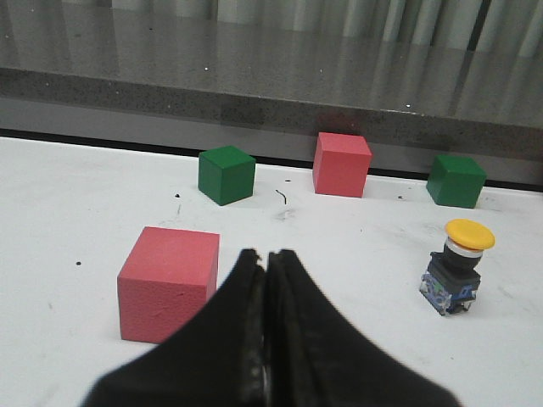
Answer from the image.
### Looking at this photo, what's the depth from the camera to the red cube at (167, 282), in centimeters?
27.3

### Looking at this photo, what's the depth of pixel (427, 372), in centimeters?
30.4

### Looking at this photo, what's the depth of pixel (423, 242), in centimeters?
45.3

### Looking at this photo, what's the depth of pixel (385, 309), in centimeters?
35.6

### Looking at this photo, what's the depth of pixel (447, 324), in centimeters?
34.9

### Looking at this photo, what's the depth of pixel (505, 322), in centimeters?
35.7

